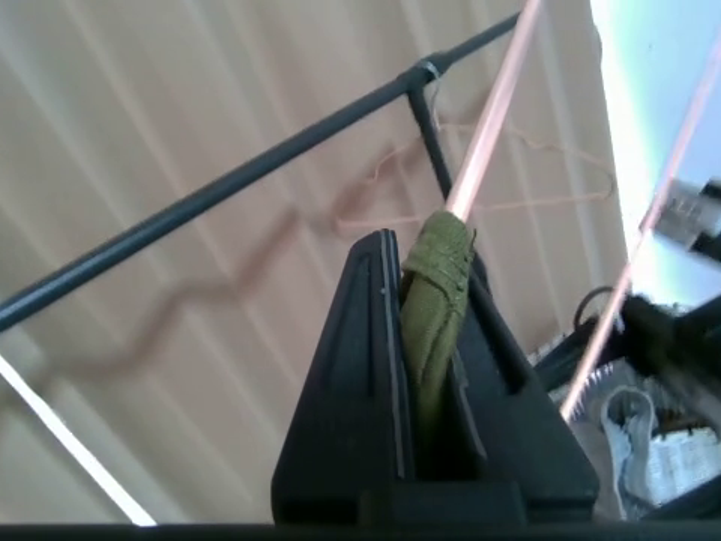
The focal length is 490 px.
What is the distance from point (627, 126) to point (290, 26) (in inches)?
32.37

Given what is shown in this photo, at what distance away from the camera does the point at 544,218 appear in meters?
1.097

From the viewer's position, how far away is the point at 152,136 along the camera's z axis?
1.991ft

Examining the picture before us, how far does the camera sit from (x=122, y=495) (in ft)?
2.086

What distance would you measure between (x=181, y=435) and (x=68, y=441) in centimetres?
14.8

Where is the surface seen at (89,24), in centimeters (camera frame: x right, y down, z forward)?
(-30.6, -27.8, 55.1)

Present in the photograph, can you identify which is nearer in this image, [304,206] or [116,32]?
[116,32]

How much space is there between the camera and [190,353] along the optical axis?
682 millimetres

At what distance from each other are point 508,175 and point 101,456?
86.6 centimetres

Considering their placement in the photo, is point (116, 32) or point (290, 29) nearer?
point (116, 32)

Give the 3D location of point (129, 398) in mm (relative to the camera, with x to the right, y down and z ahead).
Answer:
(-303, 169, 642)

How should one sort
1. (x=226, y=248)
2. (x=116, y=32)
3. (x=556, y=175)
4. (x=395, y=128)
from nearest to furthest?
(x=116, y=32) < (x=226, y=248) < (x=395, y=128) < (x=556, y=175)

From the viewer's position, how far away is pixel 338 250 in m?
0.813

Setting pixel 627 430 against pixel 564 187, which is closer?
pixel 627 430

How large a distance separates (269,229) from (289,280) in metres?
0.086

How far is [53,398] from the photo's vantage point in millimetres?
570

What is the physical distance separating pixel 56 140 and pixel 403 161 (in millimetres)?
529

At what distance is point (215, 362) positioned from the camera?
2.312ft

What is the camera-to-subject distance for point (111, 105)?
576 mm

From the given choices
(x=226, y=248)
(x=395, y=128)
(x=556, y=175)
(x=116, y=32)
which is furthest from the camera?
(x=556, y=175)

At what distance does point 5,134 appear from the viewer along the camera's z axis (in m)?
0.518

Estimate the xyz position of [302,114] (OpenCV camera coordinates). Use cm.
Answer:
(-8.7, -23.6, 74.3)

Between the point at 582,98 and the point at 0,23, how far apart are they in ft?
3.351
